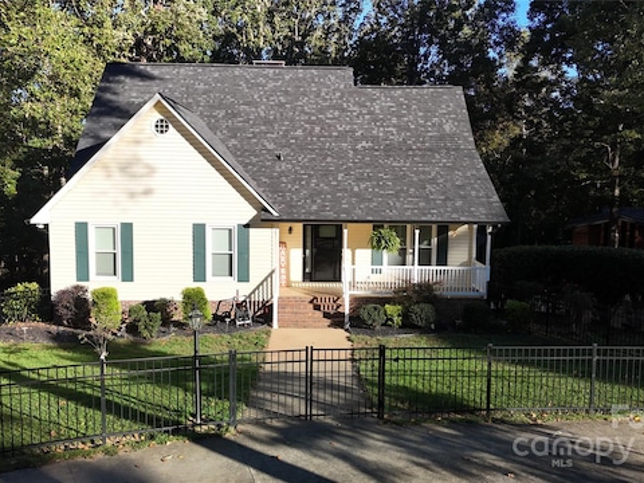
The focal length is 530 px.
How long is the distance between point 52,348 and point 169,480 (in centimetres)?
743

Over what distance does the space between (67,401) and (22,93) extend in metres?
18.9

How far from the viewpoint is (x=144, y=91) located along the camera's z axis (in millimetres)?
19280

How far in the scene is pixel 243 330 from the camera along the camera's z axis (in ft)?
47.2

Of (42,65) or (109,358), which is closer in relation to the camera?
(109,358)

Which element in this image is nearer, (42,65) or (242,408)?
(242,408)

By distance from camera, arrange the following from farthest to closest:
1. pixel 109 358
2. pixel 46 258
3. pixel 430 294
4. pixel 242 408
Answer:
1. pixel 46 258
2. pixel 430 294
3. pixel 109 358
4. pixel 242 408

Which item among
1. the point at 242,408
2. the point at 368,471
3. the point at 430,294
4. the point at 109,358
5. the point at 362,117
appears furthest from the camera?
the point at 362,117

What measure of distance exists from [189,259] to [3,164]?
360 inches

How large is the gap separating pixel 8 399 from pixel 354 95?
15100 mm

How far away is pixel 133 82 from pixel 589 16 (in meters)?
18.7

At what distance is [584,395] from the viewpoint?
378 inches

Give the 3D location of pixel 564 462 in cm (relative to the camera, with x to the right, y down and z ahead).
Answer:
(330, 301, 718)

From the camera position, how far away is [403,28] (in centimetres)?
3464

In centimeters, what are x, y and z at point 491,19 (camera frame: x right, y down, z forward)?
(1074, -1405, 3334)

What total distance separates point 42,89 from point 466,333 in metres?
19.3

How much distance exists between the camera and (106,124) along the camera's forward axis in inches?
718

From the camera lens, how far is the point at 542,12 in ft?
101

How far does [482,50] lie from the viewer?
32464mm

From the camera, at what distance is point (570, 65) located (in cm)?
3032

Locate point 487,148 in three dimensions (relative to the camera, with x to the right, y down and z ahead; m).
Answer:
(11.65, -6.56, 37.06)

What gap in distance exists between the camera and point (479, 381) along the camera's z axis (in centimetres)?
1041

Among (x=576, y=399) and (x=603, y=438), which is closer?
(x=603, y=438)
